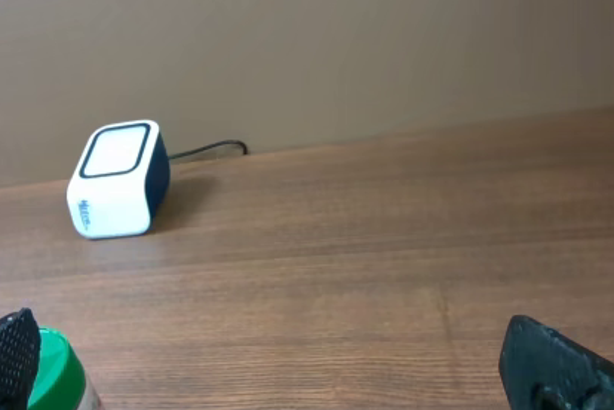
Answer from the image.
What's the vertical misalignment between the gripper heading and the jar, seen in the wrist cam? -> 13.3cm down
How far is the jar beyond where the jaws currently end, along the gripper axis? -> Approx. 8.7cm
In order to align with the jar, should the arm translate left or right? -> Left
